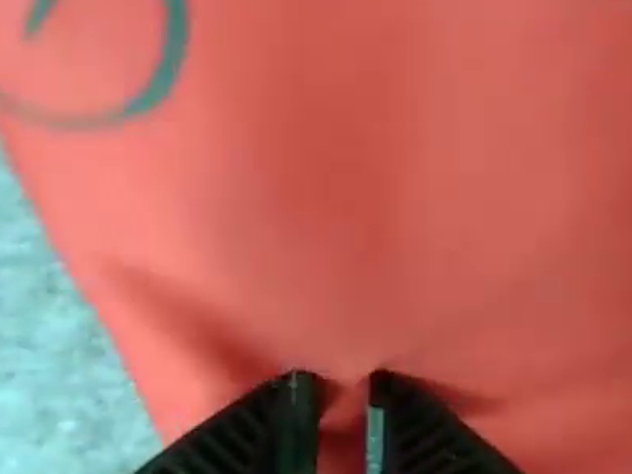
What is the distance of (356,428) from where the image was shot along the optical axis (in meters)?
0.13

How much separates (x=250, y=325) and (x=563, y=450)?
0.195 feet

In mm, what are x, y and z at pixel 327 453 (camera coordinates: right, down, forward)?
(2, 39, 128)

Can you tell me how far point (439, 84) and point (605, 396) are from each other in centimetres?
6.1

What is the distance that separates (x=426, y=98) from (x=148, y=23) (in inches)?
1.54

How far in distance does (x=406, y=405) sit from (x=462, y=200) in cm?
3.3

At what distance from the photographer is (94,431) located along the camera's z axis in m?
0.13

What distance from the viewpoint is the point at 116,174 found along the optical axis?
0.357 ft

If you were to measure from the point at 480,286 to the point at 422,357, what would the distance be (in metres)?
0.02

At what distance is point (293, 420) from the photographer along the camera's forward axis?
114 mm

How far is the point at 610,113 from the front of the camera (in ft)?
0.34

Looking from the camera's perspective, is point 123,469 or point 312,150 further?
point 123,469

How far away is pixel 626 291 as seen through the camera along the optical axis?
11.5 cm

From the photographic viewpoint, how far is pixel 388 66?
10.2 cm

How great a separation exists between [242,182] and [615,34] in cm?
5.5

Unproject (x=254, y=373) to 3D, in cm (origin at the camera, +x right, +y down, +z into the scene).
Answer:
(-1.0, 2.3, 12.3)

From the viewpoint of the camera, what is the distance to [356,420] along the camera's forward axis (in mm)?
126

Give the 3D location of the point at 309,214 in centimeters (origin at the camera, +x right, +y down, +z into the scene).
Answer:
(-0.1, -0.3, 11.0)

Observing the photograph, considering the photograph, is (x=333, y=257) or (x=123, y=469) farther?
(x=123, y=469)

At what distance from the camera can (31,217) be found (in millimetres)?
115
